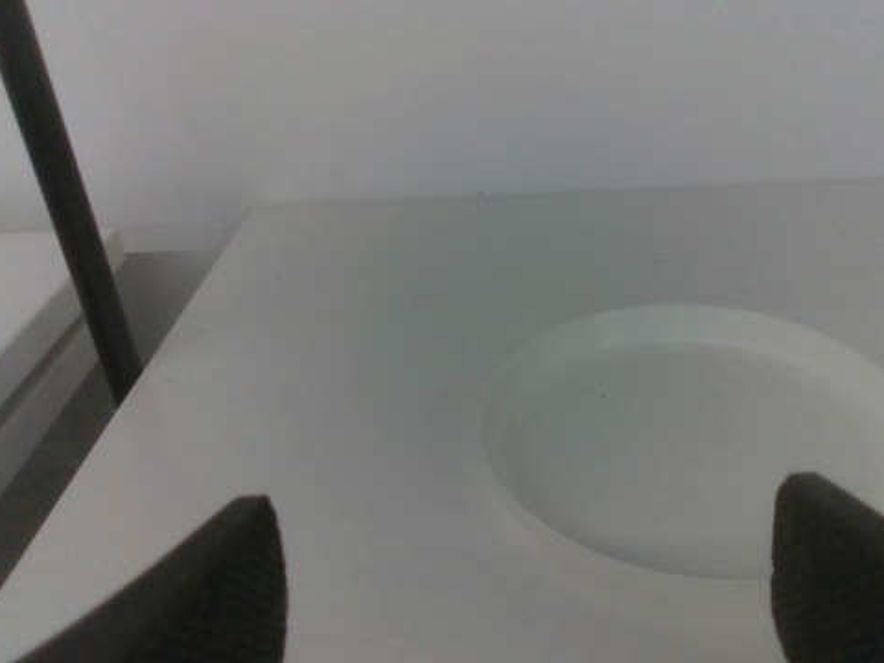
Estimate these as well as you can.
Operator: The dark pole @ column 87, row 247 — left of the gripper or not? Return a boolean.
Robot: True
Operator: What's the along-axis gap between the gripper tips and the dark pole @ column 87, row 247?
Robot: 29.1 cm
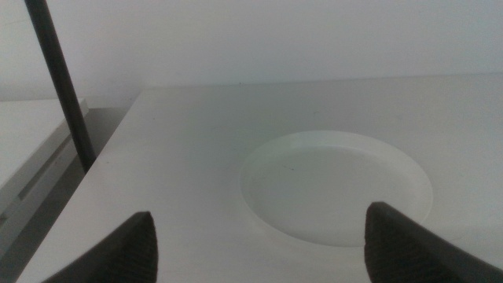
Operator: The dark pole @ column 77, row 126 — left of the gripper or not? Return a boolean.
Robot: True
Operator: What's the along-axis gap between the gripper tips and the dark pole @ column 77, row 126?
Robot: 29.2 cm
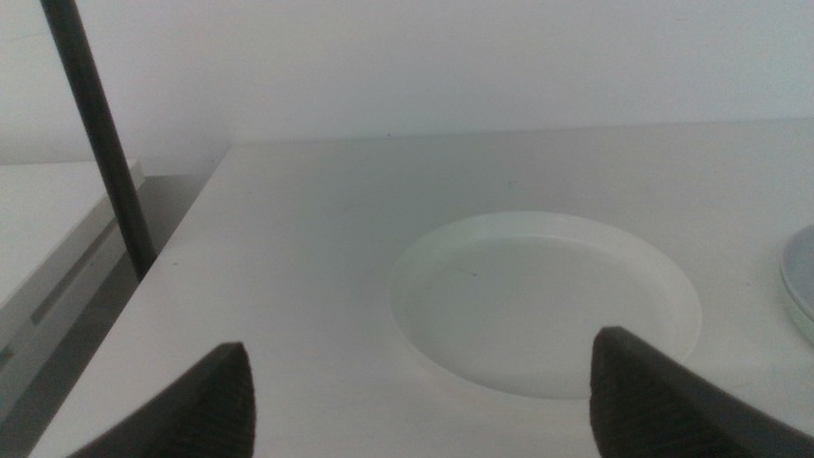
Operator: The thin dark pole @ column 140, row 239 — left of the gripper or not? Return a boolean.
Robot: True
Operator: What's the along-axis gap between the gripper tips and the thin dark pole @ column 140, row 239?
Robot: 29.7 cm
